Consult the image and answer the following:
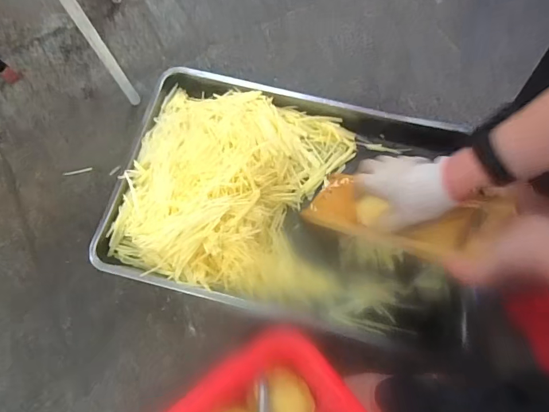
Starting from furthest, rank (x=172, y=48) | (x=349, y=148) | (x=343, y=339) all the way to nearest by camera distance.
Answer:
1. (x=172, y=48)
2. (x=349, y=148)
3. (x=343, y=339)

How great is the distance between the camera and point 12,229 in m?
0.652

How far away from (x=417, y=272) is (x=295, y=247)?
192 millimetres

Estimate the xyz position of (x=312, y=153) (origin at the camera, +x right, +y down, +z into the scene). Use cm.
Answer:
(6.6, -9.2, 69.2)

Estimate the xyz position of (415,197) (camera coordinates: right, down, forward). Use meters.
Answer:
(0.165, -0.011, 0.470)

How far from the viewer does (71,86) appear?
0.748 metres

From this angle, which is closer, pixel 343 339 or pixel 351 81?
pixel 343 339

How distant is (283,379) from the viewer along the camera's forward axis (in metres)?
0.542

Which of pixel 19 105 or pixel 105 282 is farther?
pixel 19 105

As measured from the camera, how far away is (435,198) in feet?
1.506

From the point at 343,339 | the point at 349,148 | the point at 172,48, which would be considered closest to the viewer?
the point at 343,339

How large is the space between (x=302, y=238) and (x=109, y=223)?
30.7cm

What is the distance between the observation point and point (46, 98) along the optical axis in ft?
2.411

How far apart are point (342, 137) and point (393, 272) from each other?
9.56 inches

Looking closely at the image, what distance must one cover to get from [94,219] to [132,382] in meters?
0.272

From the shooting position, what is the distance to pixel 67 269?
63.1cm

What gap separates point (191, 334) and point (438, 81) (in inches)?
24.51

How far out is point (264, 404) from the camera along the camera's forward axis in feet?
1.726

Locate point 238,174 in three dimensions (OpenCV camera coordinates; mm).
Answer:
(-56, -49, 609)

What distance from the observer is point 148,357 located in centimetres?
58.4

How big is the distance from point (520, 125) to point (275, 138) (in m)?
0.352

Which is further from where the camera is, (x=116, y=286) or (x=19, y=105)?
(x=19, y=105)

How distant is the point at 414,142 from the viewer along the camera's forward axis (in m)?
0.684
